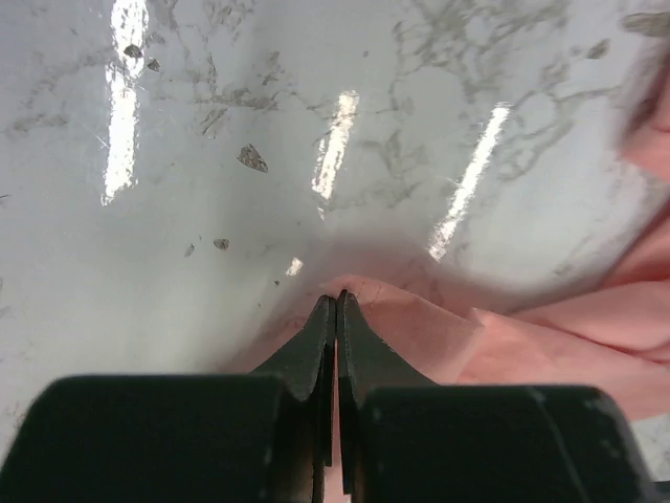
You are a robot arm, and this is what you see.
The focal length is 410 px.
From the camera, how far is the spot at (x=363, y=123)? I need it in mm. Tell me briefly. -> Measured from the camera, the spot at (x=363, y=123) is 137 mm away.
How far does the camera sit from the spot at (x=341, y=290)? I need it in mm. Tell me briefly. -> In camera coordinates, the spot at (x=341, y=290) has a depth of 171 mm.
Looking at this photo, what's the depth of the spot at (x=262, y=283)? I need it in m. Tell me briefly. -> The range from the camera to the spot at (x=262, y=283) is 0.161 m.
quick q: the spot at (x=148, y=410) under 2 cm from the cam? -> no
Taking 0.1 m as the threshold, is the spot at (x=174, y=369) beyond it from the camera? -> yes
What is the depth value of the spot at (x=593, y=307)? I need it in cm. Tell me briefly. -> Seen from the camera, the spot at (x=593, y=307) lies at a depth of 19.3 cm.
